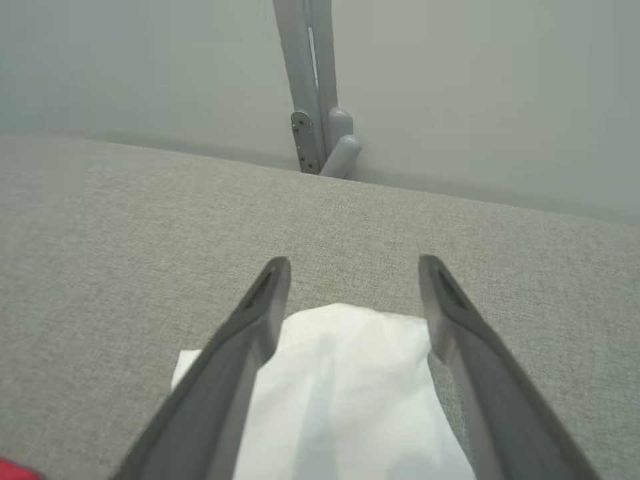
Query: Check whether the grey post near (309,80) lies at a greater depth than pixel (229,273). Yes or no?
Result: yes
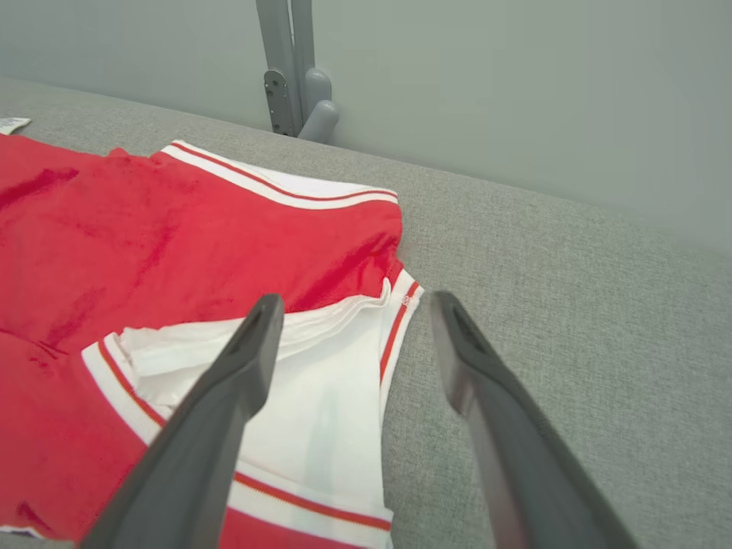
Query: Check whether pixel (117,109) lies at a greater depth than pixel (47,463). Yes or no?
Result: yes
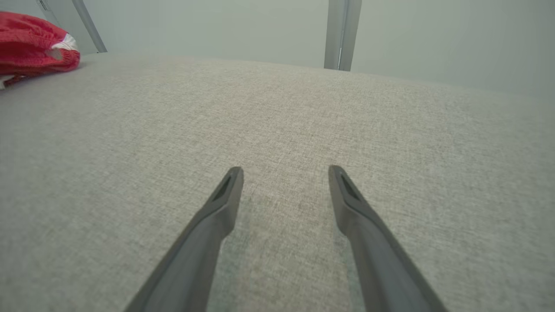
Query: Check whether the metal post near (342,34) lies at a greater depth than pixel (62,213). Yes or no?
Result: yes
